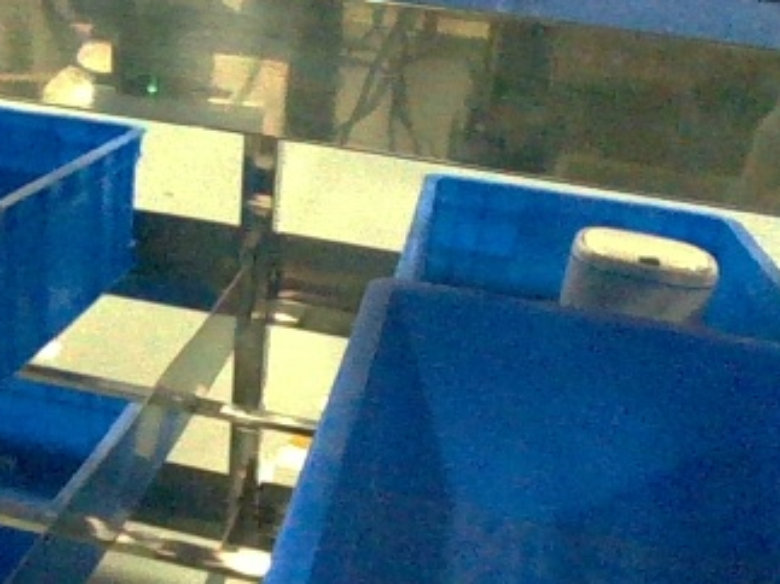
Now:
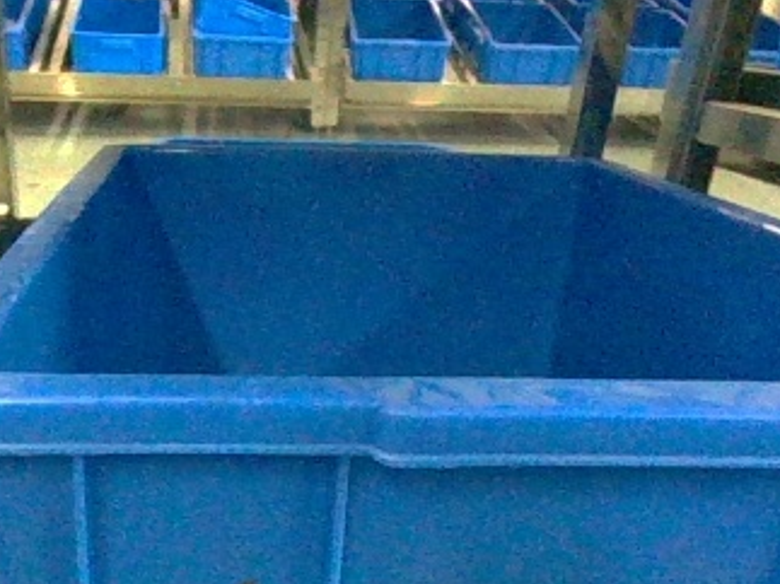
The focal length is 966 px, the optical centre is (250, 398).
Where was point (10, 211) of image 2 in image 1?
[270, 225]
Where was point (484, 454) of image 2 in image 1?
out of view
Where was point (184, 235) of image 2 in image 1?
[433, 379]
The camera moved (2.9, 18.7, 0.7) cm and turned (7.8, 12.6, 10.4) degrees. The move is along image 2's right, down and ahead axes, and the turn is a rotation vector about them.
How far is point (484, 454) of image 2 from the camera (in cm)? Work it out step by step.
In image 1: out of view, so can't triangulate
Depth by eye ≈ 23.3 cm
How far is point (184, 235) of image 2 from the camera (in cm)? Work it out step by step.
In image 1: (433, 379)
Lens distortion: small
Corrected for the turn = (433, 379) rotated by (-7.8, -12.6, -10.4) degrees = (225, 497)
Disparity in y = 497 - 235 = 262 px
Pixels from centre = 497 - 398 = 99 px
Depth = (focal length × move down - pixels from centre × move ahead) / disparity = (966 × 18.7 - 99 × 0.7) / 262 = (18064.2 - 69.3) / 262 = 17994.9 / 262 = 68.7 cm
